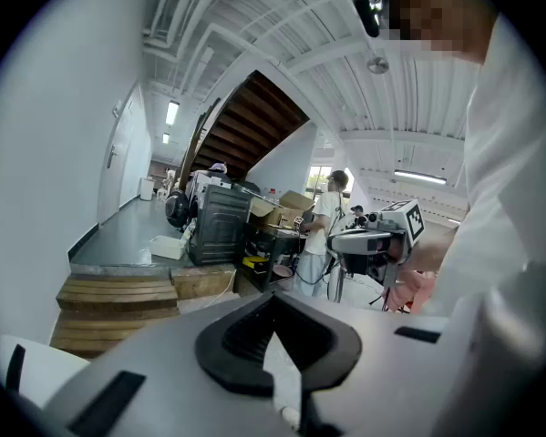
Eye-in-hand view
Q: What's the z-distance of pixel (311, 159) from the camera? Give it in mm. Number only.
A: 2217
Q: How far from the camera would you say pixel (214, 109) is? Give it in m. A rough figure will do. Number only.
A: 2.01
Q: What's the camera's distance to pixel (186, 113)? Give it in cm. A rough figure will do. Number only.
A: 268
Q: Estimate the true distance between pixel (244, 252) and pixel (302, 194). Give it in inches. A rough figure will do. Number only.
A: 54
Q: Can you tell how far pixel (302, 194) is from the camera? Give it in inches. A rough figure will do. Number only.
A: 90
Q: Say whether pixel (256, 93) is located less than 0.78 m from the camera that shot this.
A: Nope.
